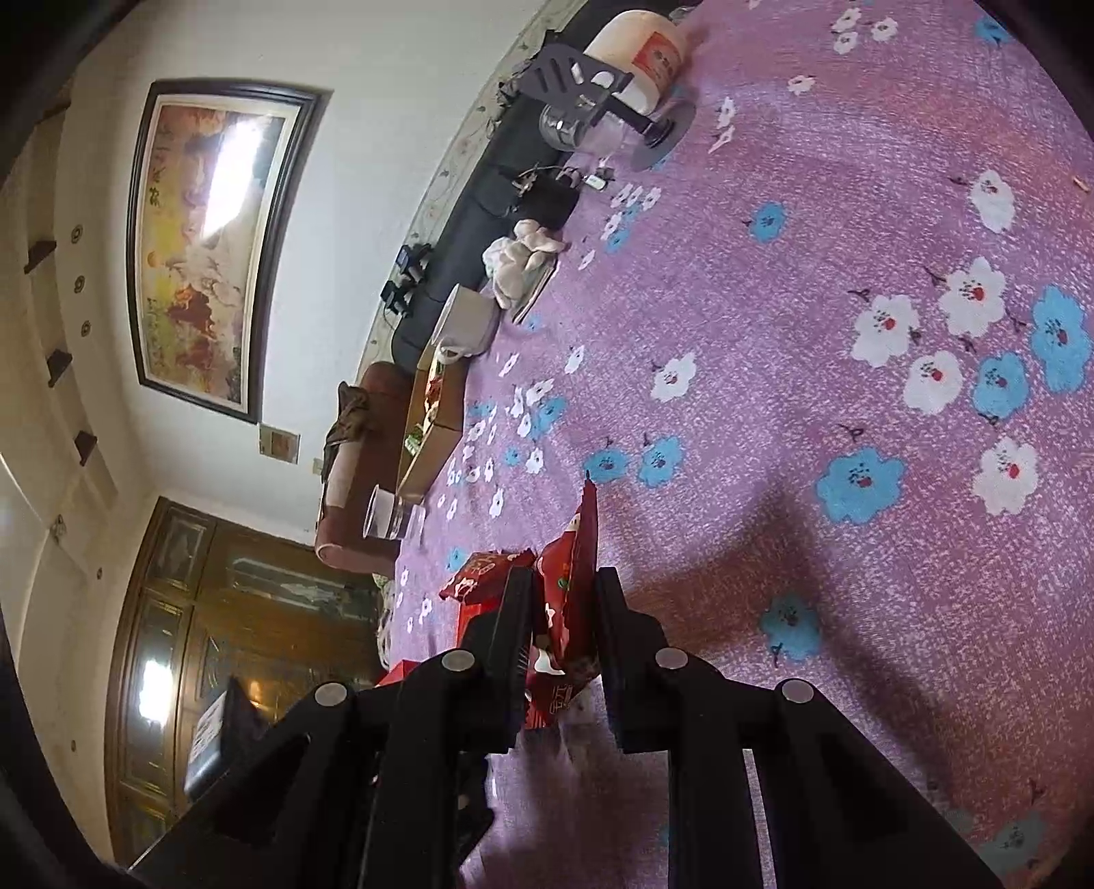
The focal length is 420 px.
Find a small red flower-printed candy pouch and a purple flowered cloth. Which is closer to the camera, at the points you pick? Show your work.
Small red flower-printed candy pouch: at (567, 560), depth ~ 9.9 cm
Purple flowered cloth: at (807, 347), depth ~ 12.3 cm
Compare the depths: 9.9 < 12.3
Answer: small red flower-printed candy pouch
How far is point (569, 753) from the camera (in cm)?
16.8
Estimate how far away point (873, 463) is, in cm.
9.4
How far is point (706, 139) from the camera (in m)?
0.200
